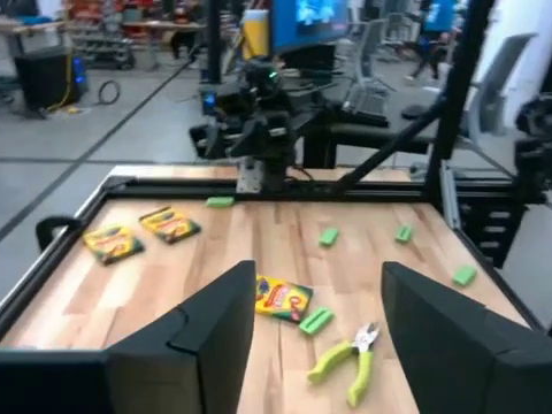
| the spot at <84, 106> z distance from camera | 3.03 metres |
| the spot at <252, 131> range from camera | 0.59 metres |
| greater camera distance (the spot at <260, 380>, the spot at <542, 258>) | The spot at <542, 258> |
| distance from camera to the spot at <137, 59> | 4.09 metres |
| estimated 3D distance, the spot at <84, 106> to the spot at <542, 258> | 3.32 metres |
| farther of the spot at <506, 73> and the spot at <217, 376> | The spot at <506, 73> |
